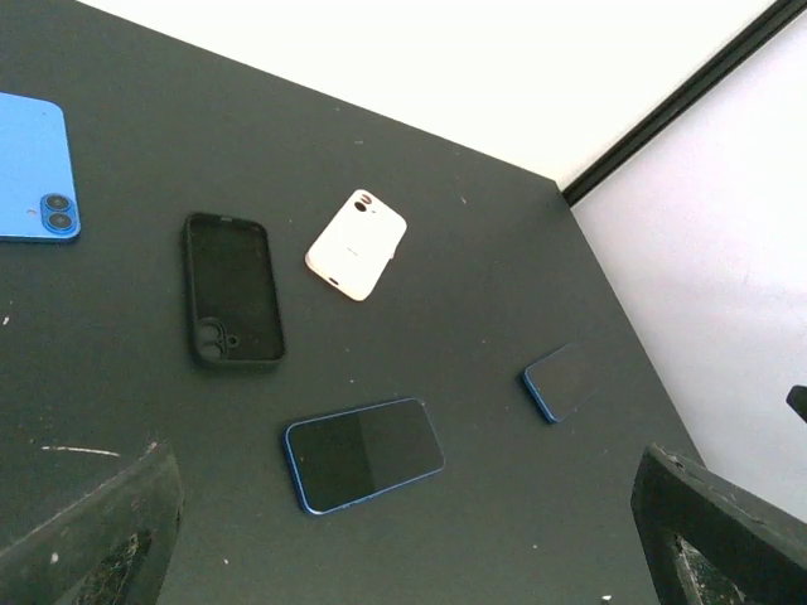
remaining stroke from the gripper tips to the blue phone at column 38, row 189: 30.0 centimeters
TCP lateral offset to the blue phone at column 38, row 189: 28.5 centimeters to the left
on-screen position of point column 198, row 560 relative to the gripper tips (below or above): below
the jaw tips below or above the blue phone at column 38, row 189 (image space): below
